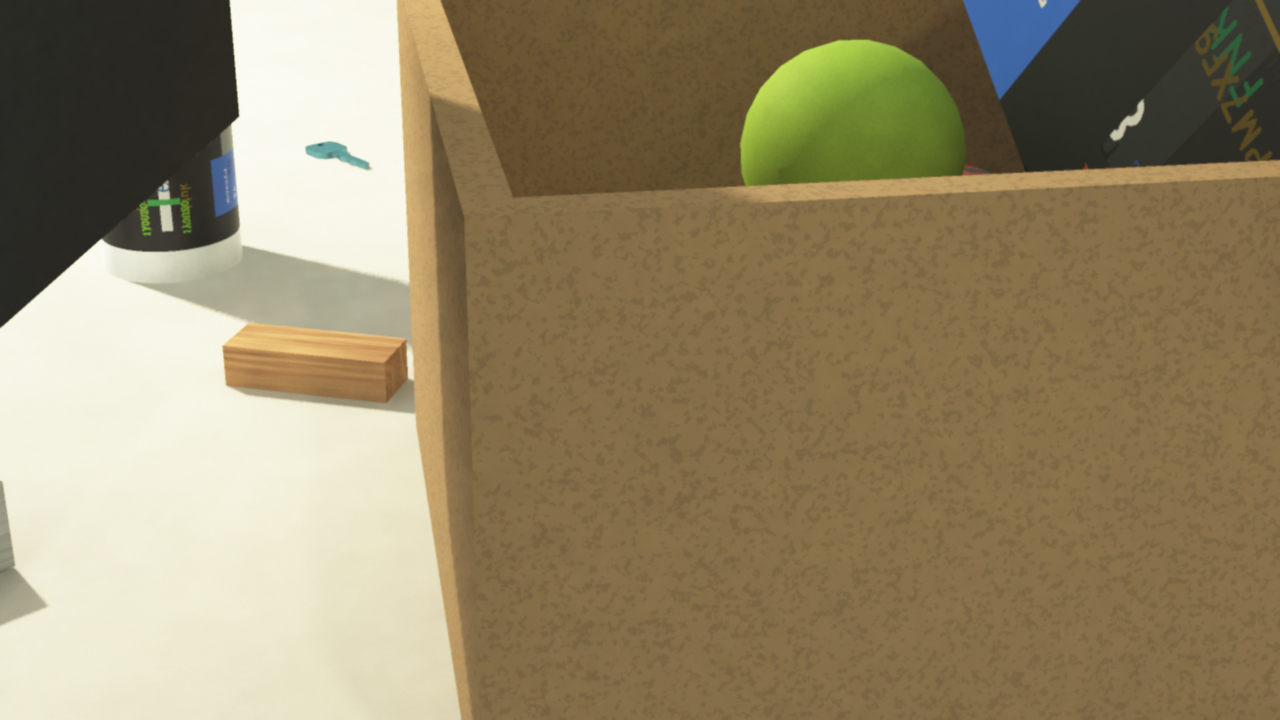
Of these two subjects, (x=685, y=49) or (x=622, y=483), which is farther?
(x=685, y=49)

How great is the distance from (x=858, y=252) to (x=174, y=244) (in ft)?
1.59

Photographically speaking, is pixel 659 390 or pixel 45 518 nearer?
pixel 659 390

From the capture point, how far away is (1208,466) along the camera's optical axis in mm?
425

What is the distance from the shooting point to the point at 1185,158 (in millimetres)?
457

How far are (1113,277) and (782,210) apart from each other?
0.08 meters

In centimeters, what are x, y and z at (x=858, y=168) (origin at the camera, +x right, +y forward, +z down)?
(6.1, 50.1, -5.4)

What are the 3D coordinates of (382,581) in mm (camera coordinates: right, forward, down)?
(-81, 564, 70)

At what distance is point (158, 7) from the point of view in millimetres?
459

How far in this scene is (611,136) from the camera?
2.055 feet

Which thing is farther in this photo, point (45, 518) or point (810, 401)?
point (45, 518)

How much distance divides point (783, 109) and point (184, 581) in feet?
0.78

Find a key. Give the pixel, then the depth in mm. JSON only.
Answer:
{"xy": [334, 152], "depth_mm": 979}

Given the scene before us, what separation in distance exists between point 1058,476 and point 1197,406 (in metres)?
0.04

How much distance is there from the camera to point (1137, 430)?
1.369 feet

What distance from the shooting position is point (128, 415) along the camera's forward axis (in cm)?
67.5

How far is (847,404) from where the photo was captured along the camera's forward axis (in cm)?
40.1

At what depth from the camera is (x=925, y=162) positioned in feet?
1.66
